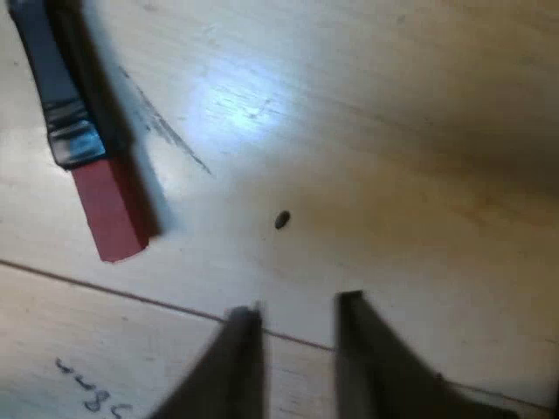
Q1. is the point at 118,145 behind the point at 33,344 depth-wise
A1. Nope.

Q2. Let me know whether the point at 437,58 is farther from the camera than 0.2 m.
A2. Yep.

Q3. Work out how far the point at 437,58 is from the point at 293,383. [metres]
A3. 0.183 m.

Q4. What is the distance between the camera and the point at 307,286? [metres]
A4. 0.279 m.

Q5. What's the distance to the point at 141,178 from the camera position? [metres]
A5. 0.269 m.

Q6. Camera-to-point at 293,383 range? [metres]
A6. 0.295 m.

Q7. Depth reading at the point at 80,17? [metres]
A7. 0.250 m.

